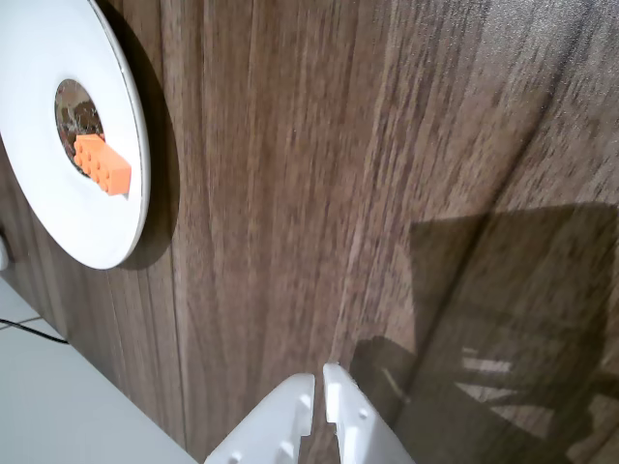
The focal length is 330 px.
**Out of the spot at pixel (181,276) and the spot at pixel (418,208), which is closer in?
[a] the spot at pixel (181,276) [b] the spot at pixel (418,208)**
[b]

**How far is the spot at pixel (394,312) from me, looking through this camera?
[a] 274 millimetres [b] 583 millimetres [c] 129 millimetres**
[c]

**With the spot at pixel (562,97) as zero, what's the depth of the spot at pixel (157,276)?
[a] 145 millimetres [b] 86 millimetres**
[a]

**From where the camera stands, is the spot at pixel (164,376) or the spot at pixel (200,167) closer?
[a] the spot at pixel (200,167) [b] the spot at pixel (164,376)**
[a]

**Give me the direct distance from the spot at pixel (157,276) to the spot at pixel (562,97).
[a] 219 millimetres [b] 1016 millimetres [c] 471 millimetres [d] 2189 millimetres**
[a]

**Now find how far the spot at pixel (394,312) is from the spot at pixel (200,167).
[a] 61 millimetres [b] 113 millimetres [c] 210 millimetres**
[b]

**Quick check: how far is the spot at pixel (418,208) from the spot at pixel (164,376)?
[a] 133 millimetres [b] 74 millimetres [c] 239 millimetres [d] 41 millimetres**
[c]

